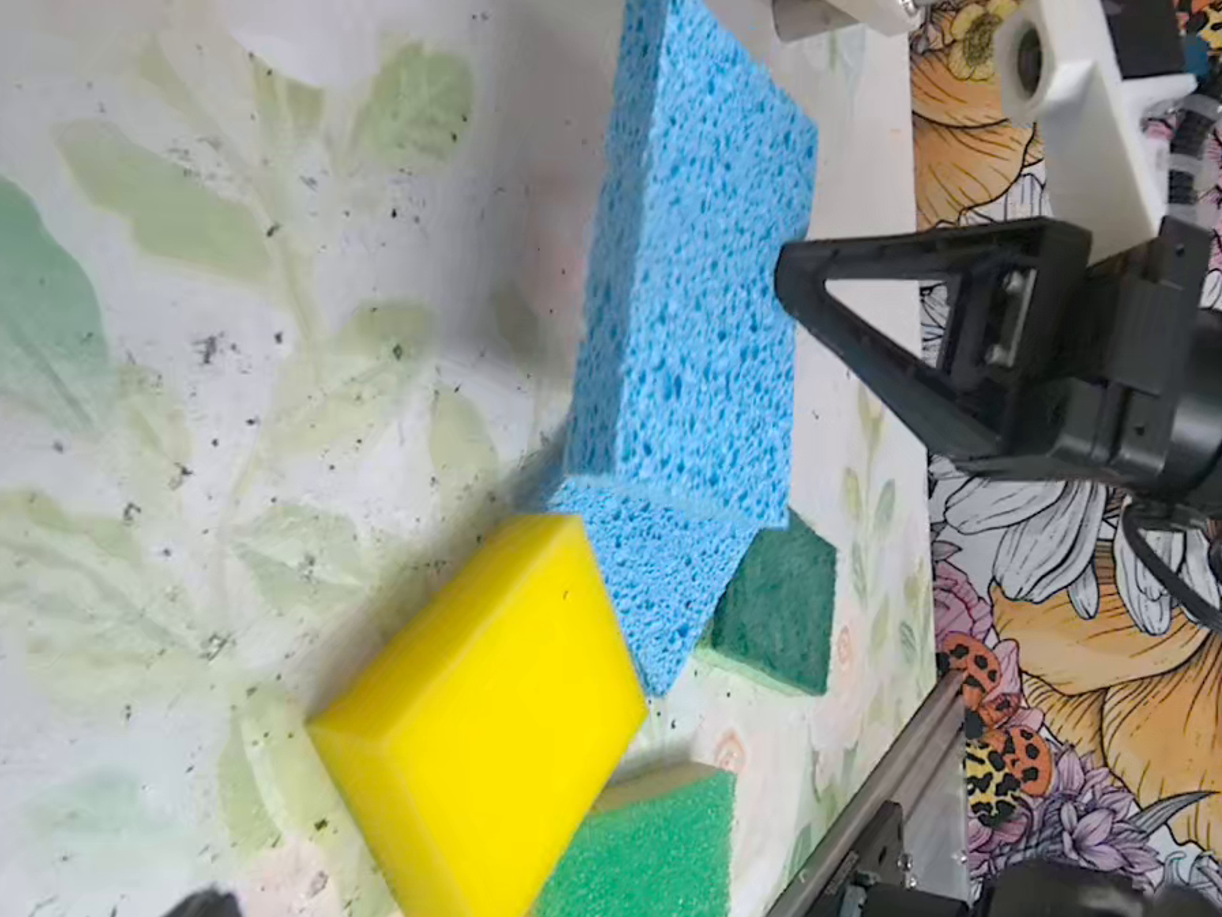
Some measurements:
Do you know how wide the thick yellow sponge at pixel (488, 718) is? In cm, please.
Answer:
8.6
